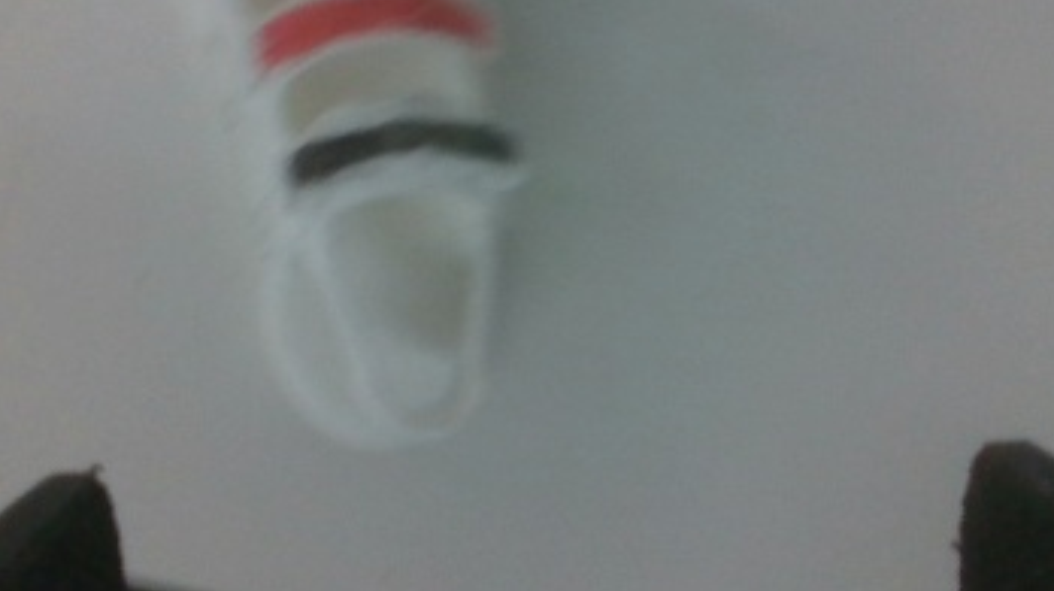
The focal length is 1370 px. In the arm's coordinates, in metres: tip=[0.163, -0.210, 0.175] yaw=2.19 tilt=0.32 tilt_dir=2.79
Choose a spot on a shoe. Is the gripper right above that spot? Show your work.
Shoe: at (361, 98)
Where the gripper would land: (350, 246)
Gap right in the picture ≈ 0.004 m
Gap up in the picture ≈ 0.026 m
Picture right, in the arm's axes = (cos(yaw), sin(yaw)) = (cos(2.19), sin(2.19)) = (-0.580, 0.814)
Picture up, in the arm's axes = (-sin(yaw), cos(yaw)) = (-0.814, -0.580)
Move = gap right × picture right + gap up × picture up = 0.004 × (-0.580, 0.814) + 0.026 × (-0.814, -0.580) = (-0.023, -0.012) m
New position = tip + move = (0.163, -0.210) + (-0.023, -0.012) = (0.140, -0.222) m
Length of the move = √((-0.023)² + (-0.012)²) = 0.026 m
Lined up (within 0.02 m)? 0.026 ≥ 0.02, so no
